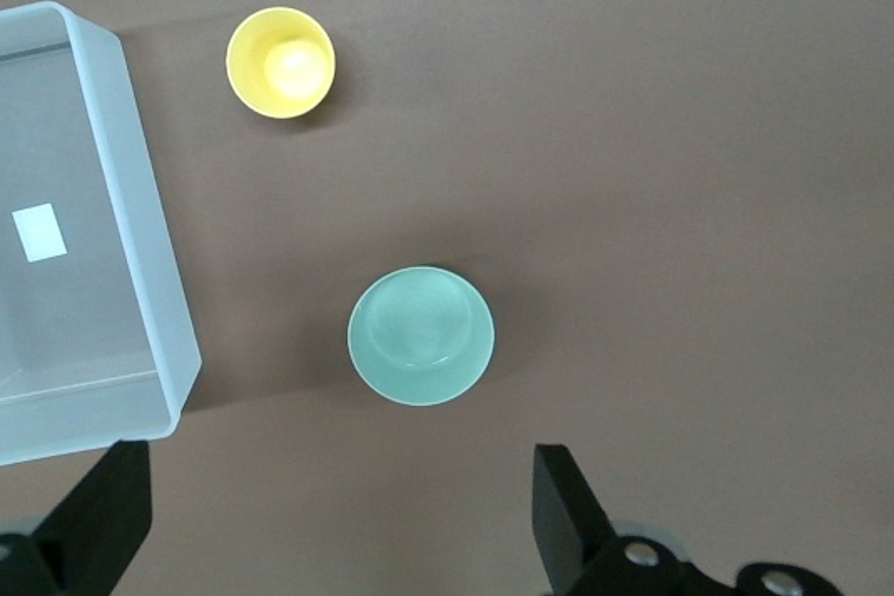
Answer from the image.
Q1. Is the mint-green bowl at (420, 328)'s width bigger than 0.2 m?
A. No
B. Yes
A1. A.

